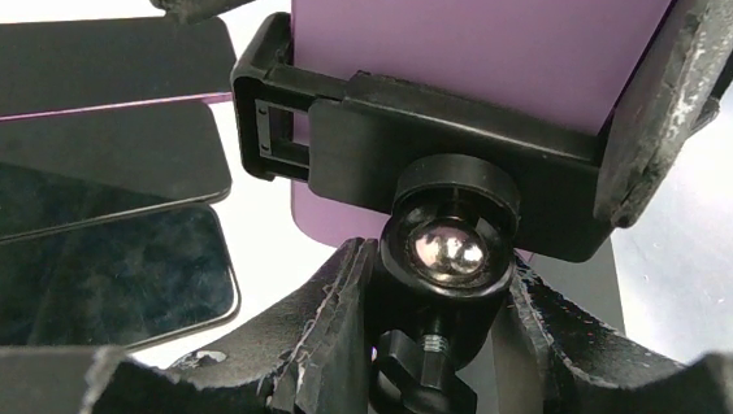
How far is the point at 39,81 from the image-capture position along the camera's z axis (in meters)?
0.349

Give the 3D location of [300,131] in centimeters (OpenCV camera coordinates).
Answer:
(-1.5, -1.8, 13.5)

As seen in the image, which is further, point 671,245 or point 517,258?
point 671,245

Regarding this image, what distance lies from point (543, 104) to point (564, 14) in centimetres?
2.0

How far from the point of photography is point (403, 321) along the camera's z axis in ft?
0.383

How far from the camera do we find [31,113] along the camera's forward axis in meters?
0.338

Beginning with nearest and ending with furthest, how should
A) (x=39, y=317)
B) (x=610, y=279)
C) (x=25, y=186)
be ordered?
(x=39, y=317) → (x=25, y=186) → (x=610, y=279)

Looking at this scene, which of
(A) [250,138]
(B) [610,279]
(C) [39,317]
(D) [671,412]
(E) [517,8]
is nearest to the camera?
(D) [671,412]

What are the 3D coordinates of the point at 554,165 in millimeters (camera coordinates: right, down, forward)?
(39, -9, 112)

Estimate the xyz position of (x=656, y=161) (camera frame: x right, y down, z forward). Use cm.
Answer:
(3.8, -0.6, 6.9)

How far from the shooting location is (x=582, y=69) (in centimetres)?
10.6

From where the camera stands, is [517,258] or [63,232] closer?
[517,258]

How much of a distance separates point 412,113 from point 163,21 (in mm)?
323

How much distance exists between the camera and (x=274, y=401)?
0.194 ft

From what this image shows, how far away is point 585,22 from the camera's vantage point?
0.099 m

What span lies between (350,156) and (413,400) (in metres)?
0.053

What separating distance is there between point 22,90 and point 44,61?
2.4cm

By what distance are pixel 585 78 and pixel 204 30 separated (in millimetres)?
334

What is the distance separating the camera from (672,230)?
383 mm

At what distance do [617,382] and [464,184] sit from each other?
0.058 m

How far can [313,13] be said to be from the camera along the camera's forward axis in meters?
0.119

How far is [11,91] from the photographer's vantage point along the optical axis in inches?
13.50

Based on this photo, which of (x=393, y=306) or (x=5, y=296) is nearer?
(x=393, y=306)
